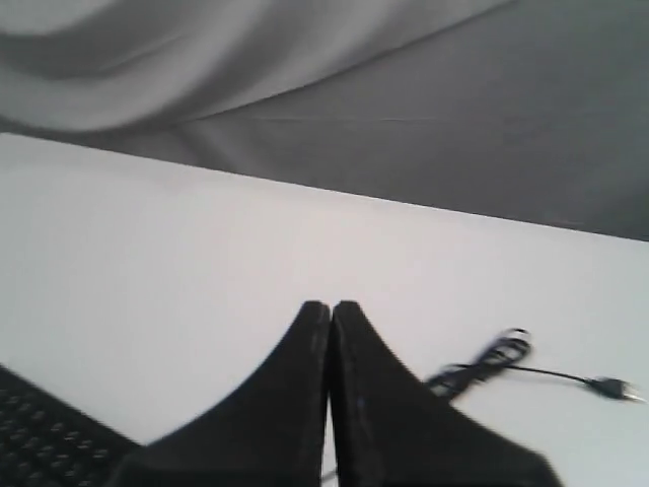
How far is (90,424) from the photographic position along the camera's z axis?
449mm

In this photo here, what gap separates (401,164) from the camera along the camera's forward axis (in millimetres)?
1045

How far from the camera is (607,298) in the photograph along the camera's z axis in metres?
0.468

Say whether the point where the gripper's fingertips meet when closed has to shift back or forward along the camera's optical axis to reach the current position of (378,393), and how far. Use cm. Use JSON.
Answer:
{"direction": "back", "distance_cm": 4.6}

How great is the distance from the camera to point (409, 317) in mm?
485

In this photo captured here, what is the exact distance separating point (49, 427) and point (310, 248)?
30.5cm

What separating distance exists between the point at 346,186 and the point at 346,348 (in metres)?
1.040

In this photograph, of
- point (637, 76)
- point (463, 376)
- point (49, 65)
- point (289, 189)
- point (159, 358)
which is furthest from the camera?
point (49, 65)

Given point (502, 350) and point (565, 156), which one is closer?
point (502, 350)

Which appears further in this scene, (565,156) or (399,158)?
(399,158)

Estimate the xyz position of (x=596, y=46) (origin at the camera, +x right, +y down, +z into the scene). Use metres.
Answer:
(0.418, -0.272, 0.774)

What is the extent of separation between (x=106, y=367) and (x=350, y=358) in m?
0.487

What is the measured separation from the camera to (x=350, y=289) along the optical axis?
52.2 centimetres

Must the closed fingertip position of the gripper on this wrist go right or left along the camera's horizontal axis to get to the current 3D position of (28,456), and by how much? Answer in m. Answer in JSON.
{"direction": "left", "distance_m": 0.257}

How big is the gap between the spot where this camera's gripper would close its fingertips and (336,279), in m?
0.417

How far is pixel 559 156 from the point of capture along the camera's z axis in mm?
915

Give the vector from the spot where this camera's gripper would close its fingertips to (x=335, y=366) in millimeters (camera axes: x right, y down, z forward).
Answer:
(1, -6, -22)

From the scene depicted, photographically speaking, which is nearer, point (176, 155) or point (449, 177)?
point (449, 177)

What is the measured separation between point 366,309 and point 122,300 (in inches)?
11.00

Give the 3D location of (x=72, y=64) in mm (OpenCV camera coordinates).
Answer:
(-491, -311, 987)

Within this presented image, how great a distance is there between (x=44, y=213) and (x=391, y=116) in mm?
624

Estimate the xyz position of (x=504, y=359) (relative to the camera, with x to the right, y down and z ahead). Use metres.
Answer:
(0.154, 0.116, 0.429)

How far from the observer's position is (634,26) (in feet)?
2.419

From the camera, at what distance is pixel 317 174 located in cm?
112.6

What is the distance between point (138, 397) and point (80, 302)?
0.165m

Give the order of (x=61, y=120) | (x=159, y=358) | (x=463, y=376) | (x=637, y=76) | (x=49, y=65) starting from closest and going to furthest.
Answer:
(x=463, y=376)
(x=159, y=358)
(x=637, y=76)
(x=49, y=65)
(x=61, y=120)

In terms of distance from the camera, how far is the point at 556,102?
857 mm
